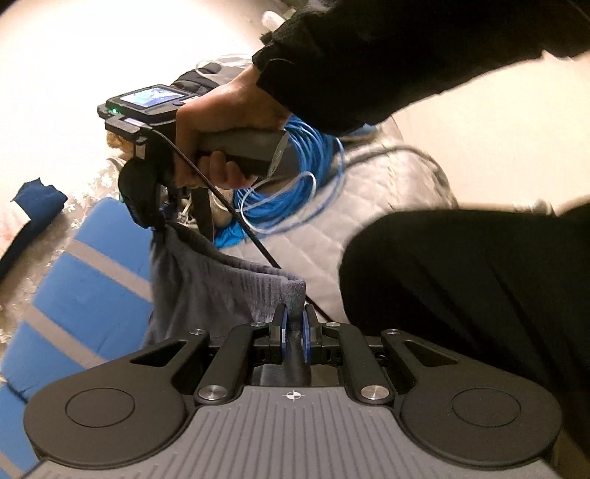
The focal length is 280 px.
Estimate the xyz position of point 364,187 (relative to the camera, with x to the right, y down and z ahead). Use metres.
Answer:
(0.114, -0.098, 0.425)

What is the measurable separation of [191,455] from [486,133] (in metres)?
1.068

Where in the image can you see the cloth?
(206, 287)

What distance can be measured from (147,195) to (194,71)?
990 millimetres

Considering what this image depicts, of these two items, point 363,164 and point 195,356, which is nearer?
point 195,356

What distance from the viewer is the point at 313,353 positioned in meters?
0.096

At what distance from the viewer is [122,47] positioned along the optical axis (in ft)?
3.049

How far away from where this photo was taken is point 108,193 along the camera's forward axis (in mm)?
716

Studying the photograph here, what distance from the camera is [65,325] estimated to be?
1.417ft

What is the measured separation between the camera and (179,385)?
0.213ft

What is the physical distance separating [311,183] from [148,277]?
432 mm

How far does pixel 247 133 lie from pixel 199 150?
4.4 centimetres

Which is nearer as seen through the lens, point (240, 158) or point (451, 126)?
point (240, 158)

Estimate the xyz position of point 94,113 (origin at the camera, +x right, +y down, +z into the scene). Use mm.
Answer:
(-790, -536, 779)

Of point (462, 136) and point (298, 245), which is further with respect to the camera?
point (462, 136)

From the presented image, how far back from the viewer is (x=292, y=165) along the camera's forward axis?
0.604 m

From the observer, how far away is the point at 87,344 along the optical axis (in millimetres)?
446

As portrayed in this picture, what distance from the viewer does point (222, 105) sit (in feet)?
0.612
